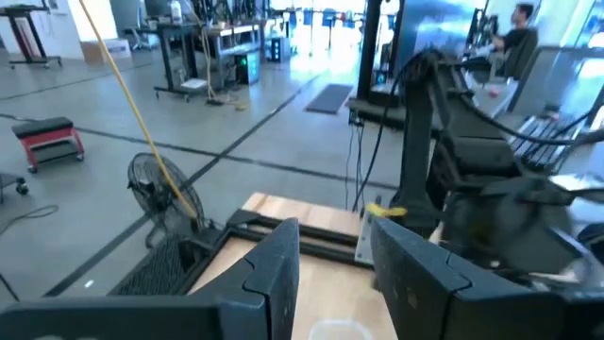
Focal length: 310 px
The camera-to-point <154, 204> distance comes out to 1.65 m.
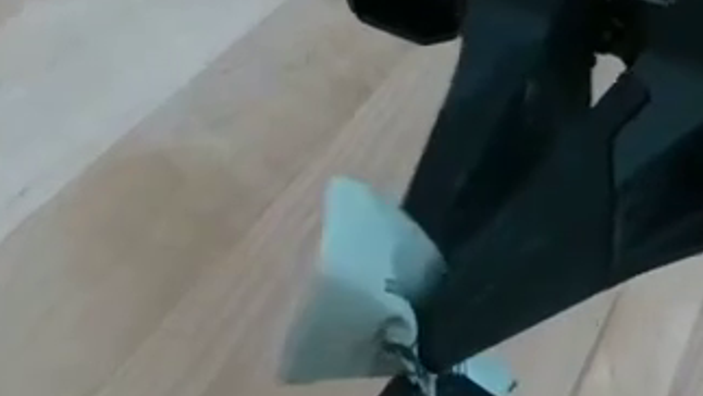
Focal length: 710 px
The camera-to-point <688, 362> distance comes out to 0.32 m.
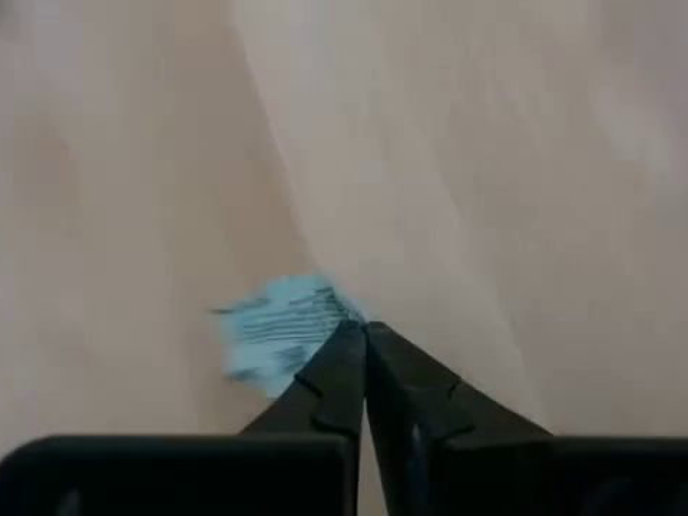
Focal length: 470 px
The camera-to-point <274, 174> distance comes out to 0.17 m.
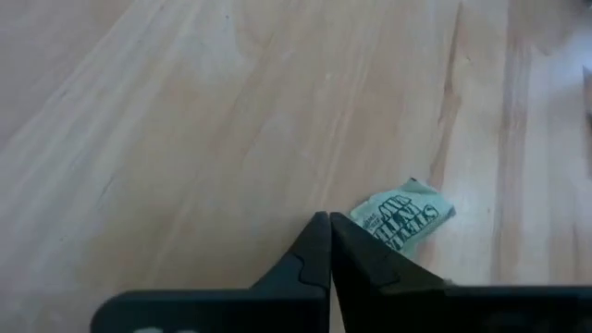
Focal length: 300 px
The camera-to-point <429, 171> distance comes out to 0.14 m.
